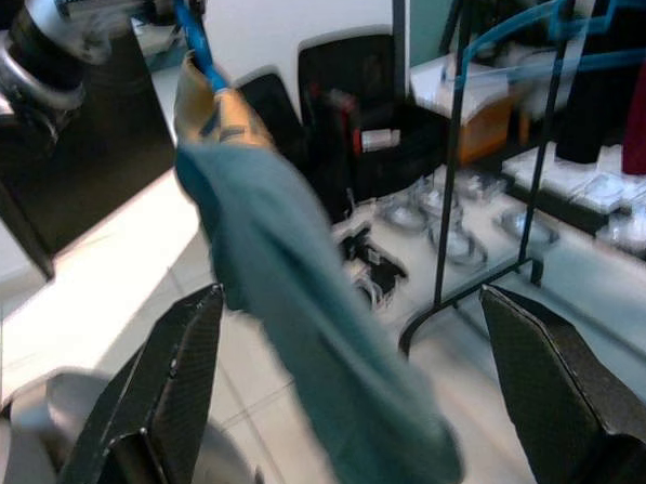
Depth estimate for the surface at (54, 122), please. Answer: 35.7cm
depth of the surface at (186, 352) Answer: 8.2cm
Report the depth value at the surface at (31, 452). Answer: 29.6cm
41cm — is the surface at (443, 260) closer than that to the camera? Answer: no
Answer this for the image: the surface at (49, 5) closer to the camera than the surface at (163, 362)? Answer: no
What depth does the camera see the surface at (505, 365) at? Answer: 10.0cm
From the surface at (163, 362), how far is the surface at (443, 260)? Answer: 85.5cm
